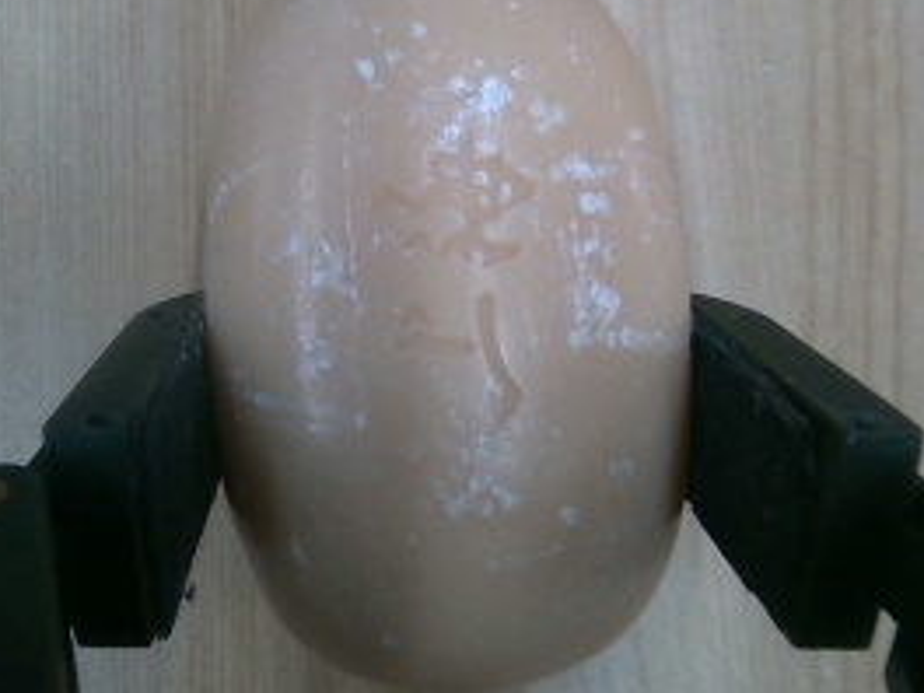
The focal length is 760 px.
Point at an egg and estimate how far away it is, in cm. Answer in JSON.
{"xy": [449, 281], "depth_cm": 7.3}
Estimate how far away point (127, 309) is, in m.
0.107
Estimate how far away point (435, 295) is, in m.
0.073
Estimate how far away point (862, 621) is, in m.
0.070
